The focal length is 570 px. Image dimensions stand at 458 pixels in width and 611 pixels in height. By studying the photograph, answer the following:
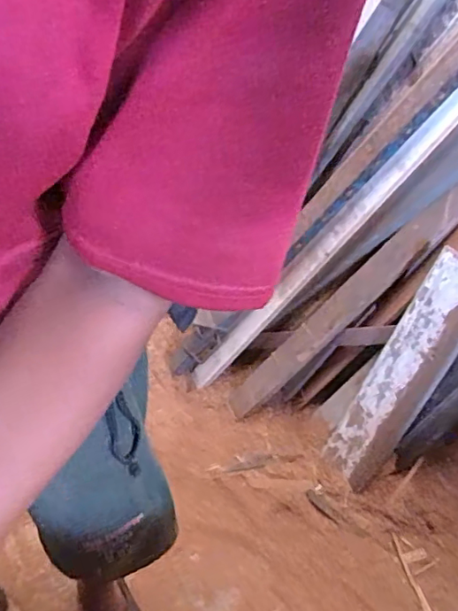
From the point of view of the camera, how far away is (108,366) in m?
0.306

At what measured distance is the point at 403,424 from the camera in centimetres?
121.9

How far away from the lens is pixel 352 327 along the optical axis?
1.310m

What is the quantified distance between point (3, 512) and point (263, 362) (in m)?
1.157

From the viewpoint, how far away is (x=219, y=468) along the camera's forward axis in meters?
1.389

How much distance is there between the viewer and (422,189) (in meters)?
1.224

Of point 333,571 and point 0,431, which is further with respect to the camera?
point 333,571

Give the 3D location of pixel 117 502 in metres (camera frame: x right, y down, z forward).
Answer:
(-0.122, 0.215, 0.620)

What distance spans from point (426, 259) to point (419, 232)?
0.074m

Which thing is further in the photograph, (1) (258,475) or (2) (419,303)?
(1) (258,475)

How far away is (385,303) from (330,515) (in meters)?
0.499

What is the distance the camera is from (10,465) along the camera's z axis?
295 millimetres

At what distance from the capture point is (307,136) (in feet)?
0.714

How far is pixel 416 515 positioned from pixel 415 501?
31 mm

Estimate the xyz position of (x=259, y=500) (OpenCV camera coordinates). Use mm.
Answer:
(72, 460, 1332)

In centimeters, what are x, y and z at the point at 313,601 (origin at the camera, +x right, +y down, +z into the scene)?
(18.0, 63.0, 119.6)

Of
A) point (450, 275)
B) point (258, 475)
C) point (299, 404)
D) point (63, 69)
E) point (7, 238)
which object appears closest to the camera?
point (63, 69)

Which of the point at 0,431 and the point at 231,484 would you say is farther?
the point at 231,484

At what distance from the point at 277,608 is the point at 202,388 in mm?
561

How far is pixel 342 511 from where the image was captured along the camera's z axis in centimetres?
129.4

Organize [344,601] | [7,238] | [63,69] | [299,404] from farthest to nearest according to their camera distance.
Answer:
[299,404], [344,601], [7,238], [63,69]

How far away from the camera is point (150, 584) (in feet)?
3.905

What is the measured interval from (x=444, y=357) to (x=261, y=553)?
1.945 feet
